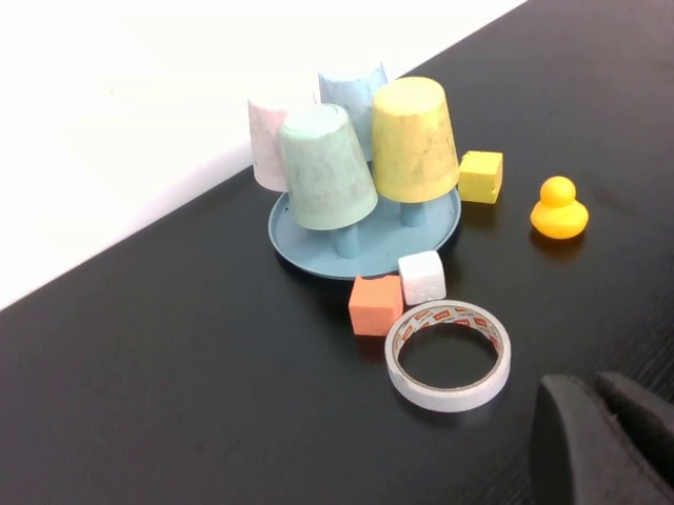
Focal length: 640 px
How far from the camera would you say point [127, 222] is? 68.3 cm, roughly.
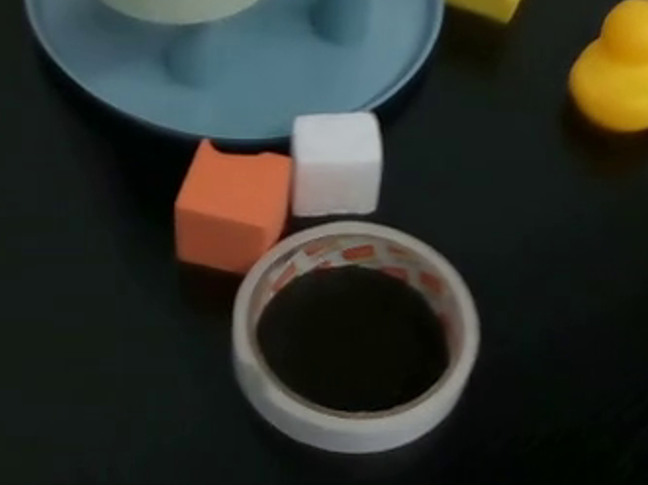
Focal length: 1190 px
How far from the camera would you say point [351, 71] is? 55.4 cm, roughly.
